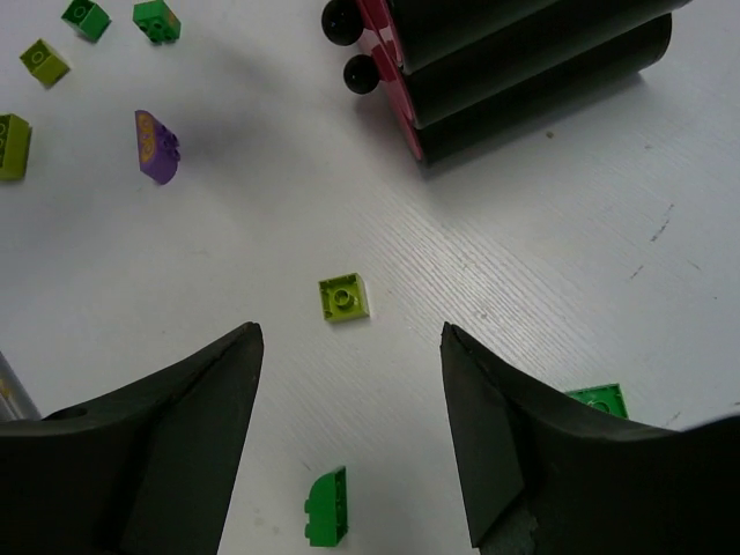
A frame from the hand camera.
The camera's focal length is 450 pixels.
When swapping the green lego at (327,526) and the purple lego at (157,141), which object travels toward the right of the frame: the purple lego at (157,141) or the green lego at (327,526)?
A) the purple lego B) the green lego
A

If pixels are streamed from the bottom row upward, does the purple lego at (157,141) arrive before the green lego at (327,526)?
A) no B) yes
A

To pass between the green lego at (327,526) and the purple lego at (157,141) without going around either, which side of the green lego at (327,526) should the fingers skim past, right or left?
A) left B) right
A

